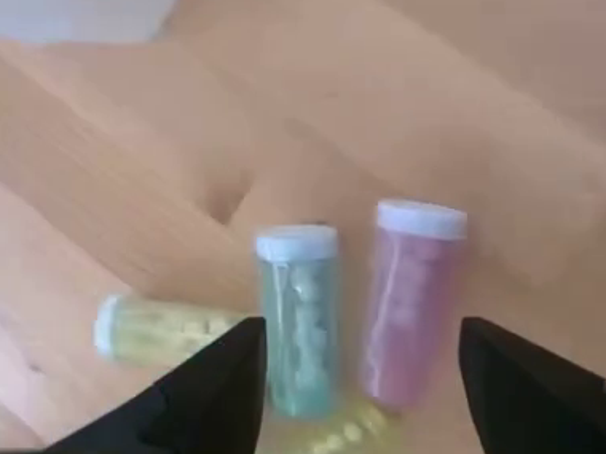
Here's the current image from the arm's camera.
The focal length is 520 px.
- Suppose the pinkish bottle @ (420,228) and the pale teal bottle @ (297,249) swapped positions. From the camera's view, which side of the pinkish bottle @ (420,228) would the pale teal bottle @ (297,249) sit on, left or right?
- right
- In a horizontally flipped, selfie-style version of this photo, is the pinkish bottle @ (420,228) on the right or left?
- left
